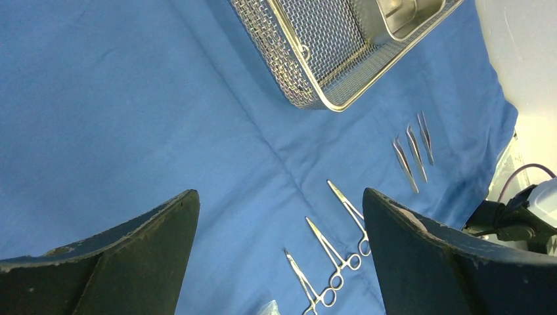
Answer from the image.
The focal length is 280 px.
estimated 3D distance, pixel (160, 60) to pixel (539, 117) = 830 mm
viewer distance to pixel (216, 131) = 295 mm
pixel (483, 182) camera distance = 607 mm
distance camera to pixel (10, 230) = 212 mm
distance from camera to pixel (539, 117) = 669 mm
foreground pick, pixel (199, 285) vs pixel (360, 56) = pixel (199, 285)
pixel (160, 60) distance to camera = 263 mm
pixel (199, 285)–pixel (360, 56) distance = 356 mm
